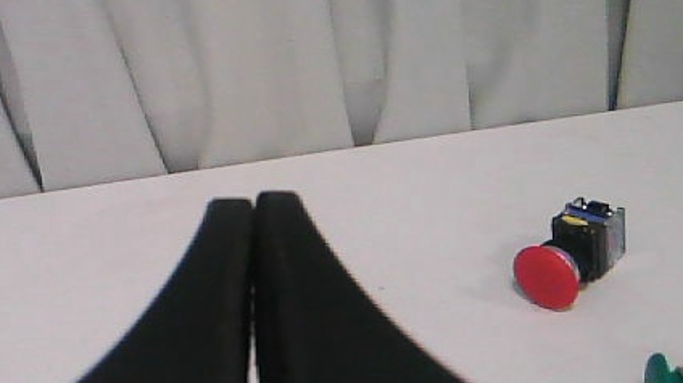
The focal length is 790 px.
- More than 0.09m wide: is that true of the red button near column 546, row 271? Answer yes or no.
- no
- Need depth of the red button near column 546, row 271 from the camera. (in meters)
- 0.477m
